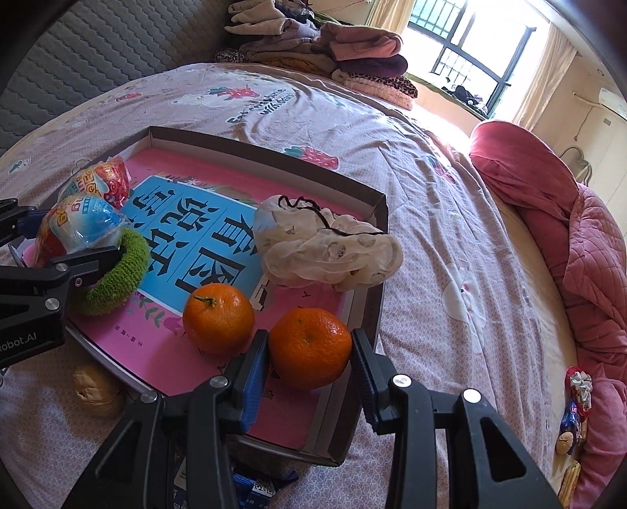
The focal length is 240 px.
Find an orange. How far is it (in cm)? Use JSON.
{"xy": [310, 345], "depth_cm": 9.8}
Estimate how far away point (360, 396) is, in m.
0.083
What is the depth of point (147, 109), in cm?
28.2
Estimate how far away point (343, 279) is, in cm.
13.4
